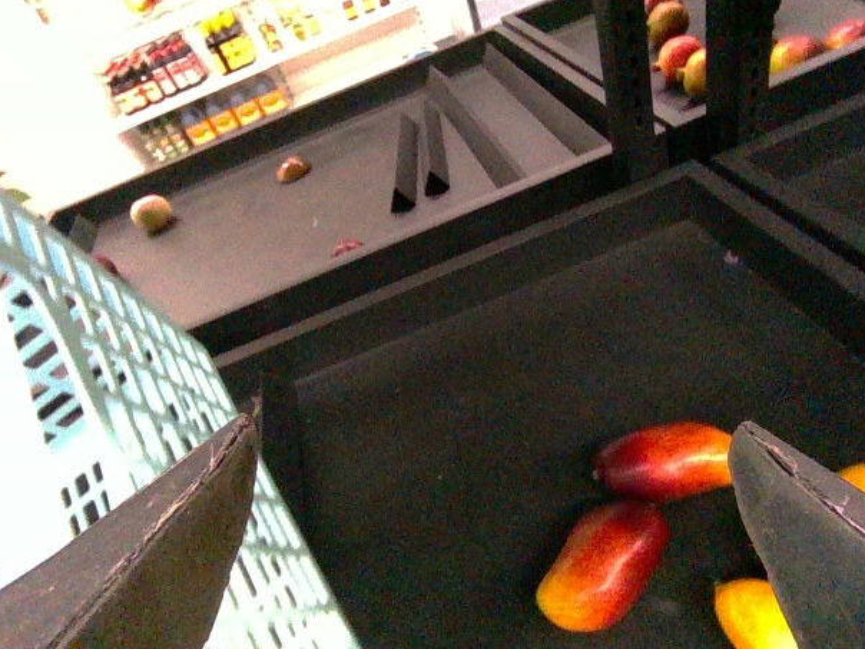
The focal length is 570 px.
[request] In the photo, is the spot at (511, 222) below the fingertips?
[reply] no
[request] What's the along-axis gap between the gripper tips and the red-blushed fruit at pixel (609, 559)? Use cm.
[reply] 20.2 cm
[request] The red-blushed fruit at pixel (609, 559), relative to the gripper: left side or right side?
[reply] right
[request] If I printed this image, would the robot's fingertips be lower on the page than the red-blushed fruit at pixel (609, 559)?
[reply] no
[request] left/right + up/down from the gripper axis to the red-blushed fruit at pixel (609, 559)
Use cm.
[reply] 11.3 cm right and 30.7 cm down
